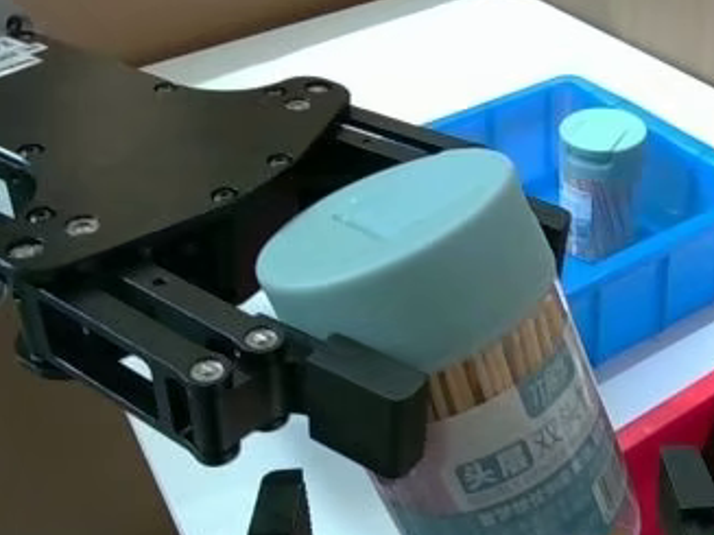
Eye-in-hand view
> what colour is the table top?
The table top is white.
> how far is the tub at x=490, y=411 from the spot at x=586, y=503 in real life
roughly 0.030 m
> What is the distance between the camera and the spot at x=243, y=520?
roughly 0.408 m
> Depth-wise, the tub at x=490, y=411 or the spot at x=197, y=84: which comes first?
the tub at x=490, y=411
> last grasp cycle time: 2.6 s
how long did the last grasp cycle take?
2.6 s
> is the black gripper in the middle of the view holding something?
Yes, it is.
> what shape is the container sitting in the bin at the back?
Cylindrical
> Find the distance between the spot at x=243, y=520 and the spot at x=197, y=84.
roughly 0.458 m
